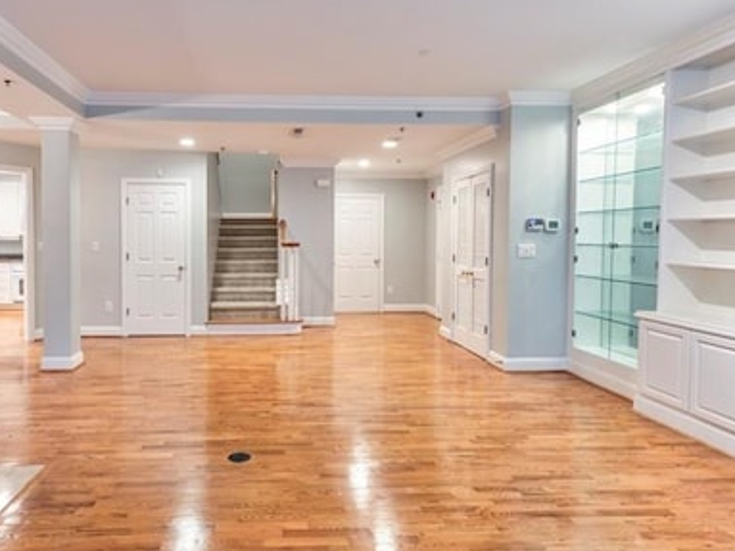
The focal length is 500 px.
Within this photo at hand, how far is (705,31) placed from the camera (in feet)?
12.0

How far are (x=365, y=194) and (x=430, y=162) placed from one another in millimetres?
1642

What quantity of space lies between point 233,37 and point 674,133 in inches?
130

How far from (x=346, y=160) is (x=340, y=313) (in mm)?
2779

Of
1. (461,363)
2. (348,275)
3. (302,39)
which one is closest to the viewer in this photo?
(302,39)

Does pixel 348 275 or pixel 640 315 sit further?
pixel 348 275

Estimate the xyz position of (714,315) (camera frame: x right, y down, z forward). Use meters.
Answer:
(2.39, 0.26, 3.97)

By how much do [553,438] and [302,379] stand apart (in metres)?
2.19

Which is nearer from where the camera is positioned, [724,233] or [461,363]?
[724,233]

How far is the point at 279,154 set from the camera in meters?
6.71

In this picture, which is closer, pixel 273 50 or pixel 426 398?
pixel 273 50

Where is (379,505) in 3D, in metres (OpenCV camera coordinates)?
(0.03, 1.14, 2.60)

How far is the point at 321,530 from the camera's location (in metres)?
2.35

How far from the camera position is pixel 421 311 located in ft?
30.3

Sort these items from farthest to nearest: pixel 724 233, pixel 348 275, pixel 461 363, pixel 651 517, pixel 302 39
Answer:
pixel 348 275
pixel 461 363
pixel 724 233
pixel 302 39
pixel 651 517

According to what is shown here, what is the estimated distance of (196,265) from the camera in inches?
256

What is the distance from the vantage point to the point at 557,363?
5374 mm

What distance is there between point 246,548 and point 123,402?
2.28 m

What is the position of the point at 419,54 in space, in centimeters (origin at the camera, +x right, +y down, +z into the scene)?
(36, -170, 387)

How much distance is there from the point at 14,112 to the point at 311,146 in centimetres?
329

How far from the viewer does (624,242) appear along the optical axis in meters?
4.82

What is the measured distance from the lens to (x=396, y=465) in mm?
3080

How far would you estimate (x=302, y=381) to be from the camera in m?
4.73
